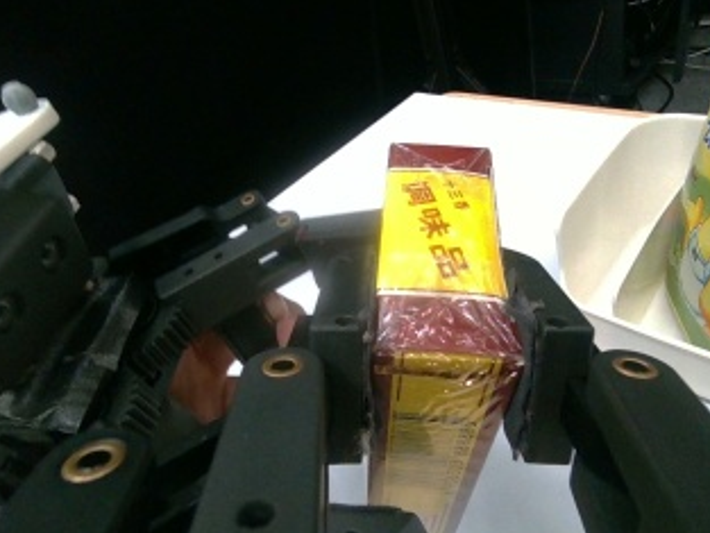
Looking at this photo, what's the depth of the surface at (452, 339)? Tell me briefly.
Around 8 cm.

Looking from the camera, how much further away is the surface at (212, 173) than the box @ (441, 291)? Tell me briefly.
106 cm.

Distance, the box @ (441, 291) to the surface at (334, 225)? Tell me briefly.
7 cm

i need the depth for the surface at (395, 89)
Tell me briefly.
Around 153 cm.

